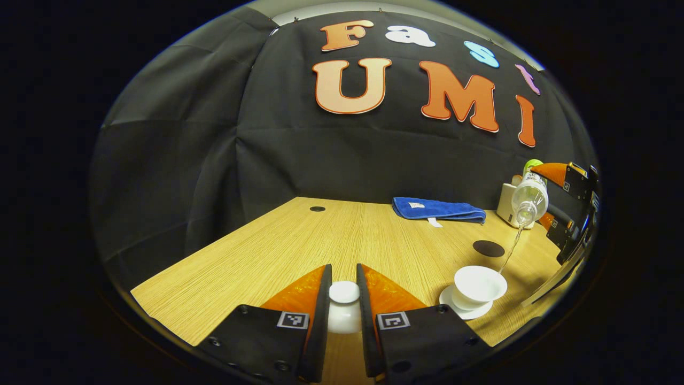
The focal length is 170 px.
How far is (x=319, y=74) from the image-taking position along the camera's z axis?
536 millimetres

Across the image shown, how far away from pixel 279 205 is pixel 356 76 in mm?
707

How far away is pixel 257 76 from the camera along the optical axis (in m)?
0.521

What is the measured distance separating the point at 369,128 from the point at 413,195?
35.6 centimetres

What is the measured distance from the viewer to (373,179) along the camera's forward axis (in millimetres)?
673

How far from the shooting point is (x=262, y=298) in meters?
0.170

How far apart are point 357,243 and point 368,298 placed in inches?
11.23

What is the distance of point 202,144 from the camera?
42.3 centimetres

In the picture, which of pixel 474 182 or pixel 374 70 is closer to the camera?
pixel 374 70

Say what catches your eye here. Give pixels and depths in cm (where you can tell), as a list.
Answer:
- teacup (480,285)
- bench (299,241): 35.9 cm
- coaster (488,247)
- lid (343,304): 9.2 cm

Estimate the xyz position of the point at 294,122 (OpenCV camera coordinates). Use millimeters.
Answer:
(-194, -337, 616)

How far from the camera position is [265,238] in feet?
1.144

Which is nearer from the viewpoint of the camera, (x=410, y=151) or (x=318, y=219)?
(x=318, y=219)

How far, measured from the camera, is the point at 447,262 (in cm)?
27.8

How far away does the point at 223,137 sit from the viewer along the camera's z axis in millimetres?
510

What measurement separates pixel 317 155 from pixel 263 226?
0.389 meters

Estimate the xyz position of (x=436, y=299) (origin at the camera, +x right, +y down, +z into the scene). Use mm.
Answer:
(139, 172, 177)

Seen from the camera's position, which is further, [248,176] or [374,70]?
[248,176]
